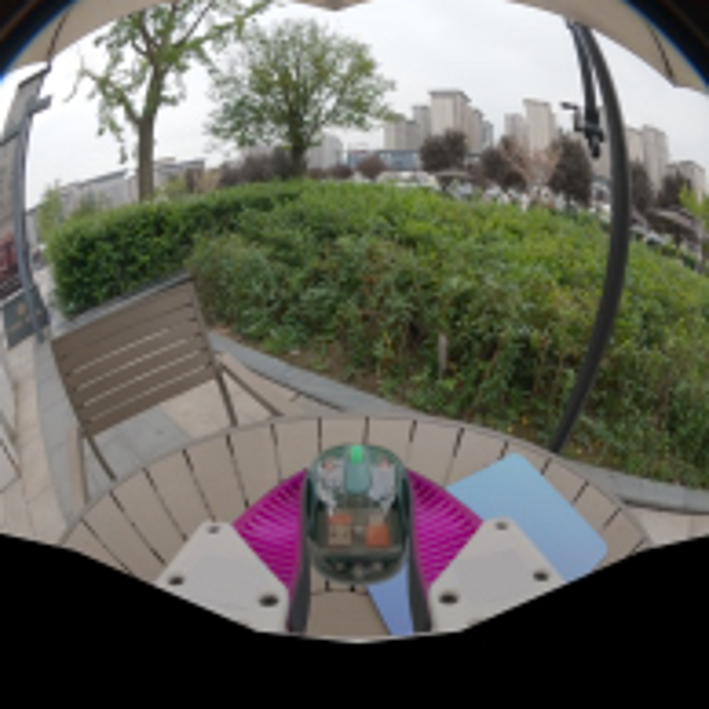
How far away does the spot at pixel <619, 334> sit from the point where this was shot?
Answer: Roughly 108.9 cm.
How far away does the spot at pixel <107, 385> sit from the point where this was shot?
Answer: Roughly 66.6 cm.
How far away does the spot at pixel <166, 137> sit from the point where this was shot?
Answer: Roughly 332.3 cm.
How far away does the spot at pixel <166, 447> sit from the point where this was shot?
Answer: Roughly 139.8 cm.
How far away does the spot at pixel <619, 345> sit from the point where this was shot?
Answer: Roughly 109.7 cm.
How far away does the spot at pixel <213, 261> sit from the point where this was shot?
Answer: Roughly 231.1 cm.
